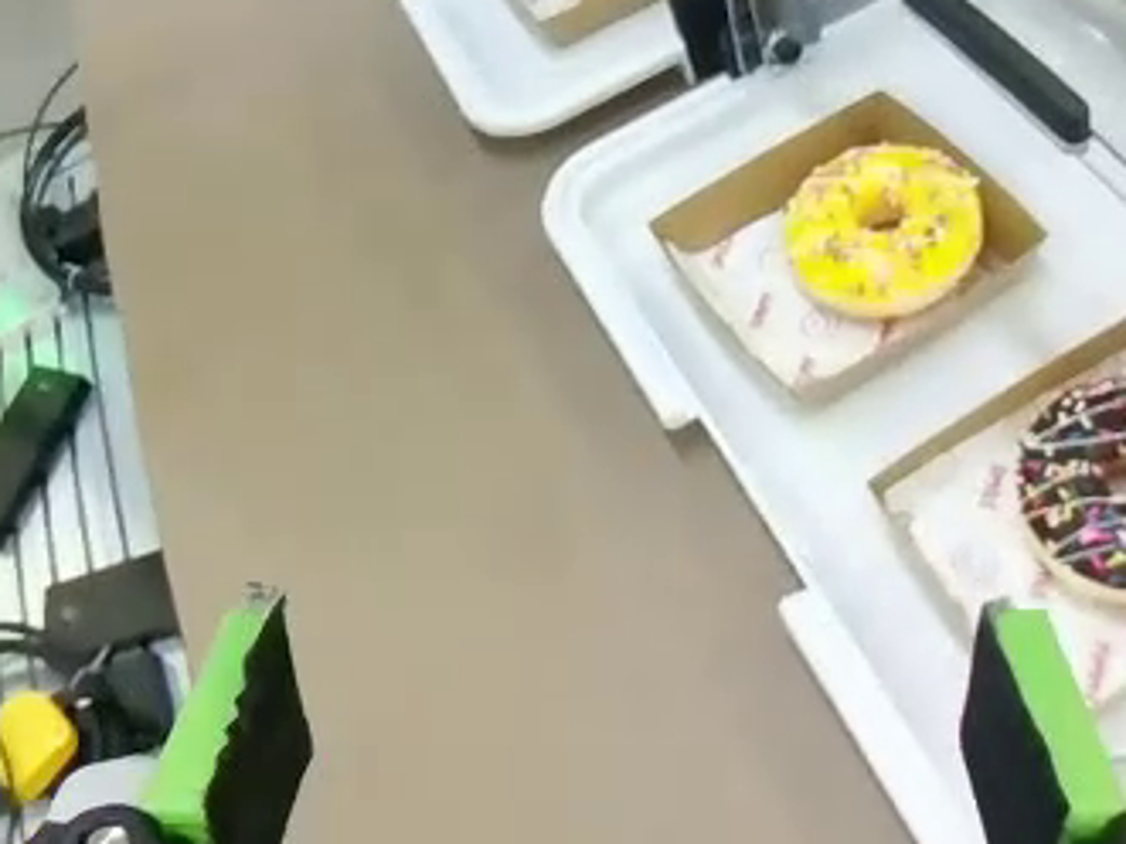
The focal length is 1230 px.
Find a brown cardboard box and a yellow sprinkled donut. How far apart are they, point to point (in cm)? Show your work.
Brown cardboard box: pixel (821, 355), depth ≈ 55.4 cm
Yellow sprinkled donut: pixel (889, 219), depth ≈ 57.7 cm
Difference across the image ≈ 7.4 cm
Depth difference = 57.7 - 55.4 = 2.3 cm
Total distance = √(difference across the image² + depth difference²) = √(7.4² + 2.3²) = 7.7 cm
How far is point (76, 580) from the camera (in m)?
0.764
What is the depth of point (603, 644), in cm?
50.2
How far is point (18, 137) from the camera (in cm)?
113.4
